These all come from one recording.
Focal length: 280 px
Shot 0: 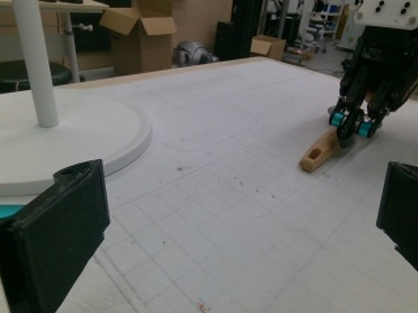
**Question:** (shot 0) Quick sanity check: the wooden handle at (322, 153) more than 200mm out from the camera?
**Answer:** yes

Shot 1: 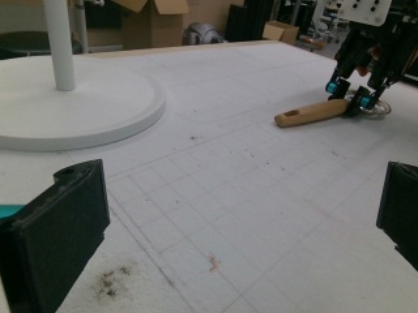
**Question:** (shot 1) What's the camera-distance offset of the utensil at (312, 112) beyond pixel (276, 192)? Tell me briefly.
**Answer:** 108mm behind.

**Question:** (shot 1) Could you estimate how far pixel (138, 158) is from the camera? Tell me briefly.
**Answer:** Estimated at 239mm.

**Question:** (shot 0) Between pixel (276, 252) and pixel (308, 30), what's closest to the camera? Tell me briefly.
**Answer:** Pixel (276, 252) is nearer the lens.

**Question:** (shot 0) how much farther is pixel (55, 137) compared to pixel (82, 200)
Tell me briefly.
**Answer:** Estimated 199mm.

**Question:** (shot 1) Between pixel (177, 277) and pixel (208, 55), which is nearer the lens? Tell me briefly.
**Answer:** Pixel (177, 277) is in front.

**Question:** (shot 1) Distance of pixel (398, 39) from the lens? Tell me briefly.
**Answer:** The camera is 322mm from pixel (398, 39).

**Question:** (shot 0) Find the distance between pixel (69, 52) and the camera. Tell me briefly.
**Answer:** Its depth is about 1703mm.

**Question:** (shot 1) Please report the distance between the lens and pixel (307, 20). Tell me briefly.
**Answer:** Close to 3568mm.

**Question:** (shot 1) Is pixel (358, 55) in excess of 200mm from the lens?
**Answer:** yes

